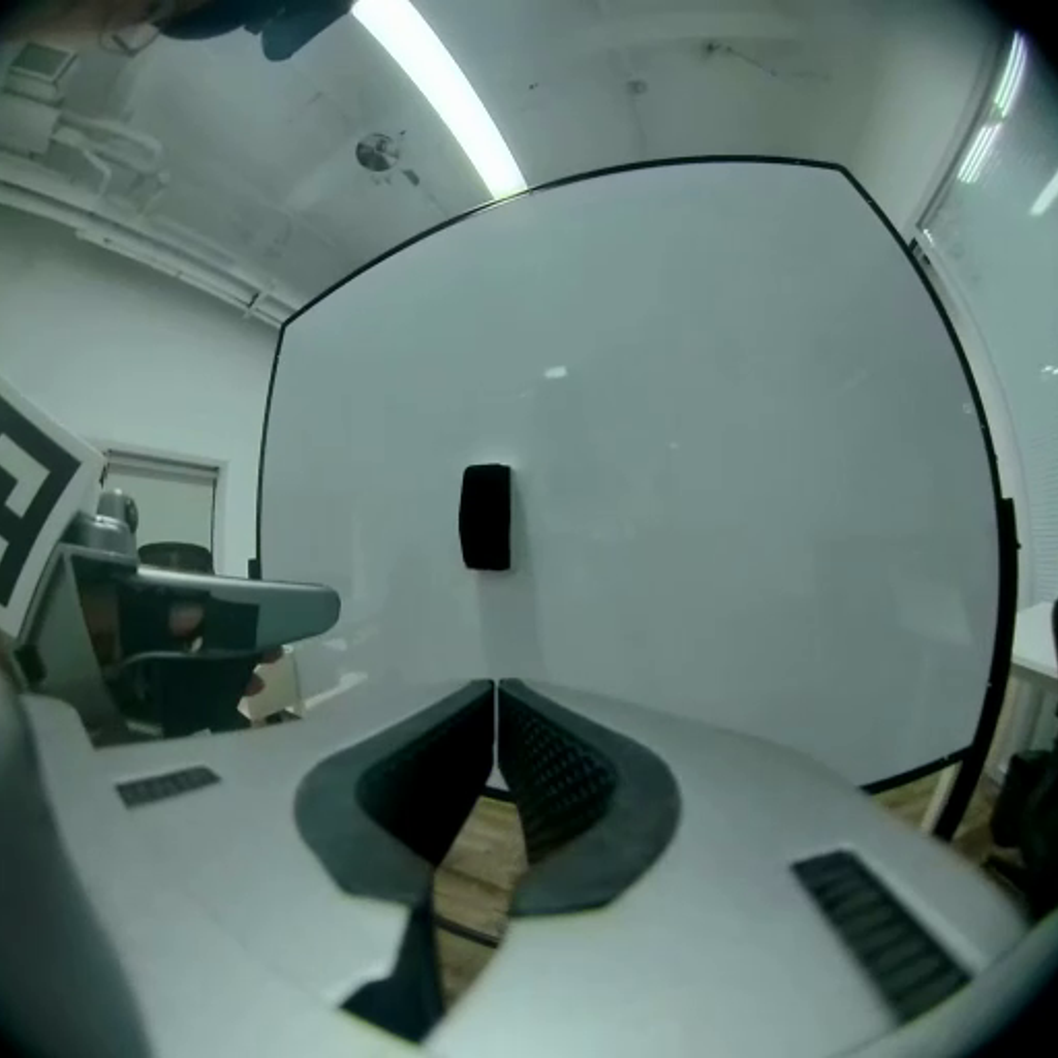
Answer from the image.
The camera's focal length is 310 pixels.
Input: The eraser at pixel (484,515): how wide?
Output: My estimate is 2.1 inches.
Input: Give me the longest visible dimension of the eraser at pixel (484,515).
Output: 4.4 inches.
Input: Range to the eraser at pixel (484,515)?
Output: I'd say 12.5 inches.
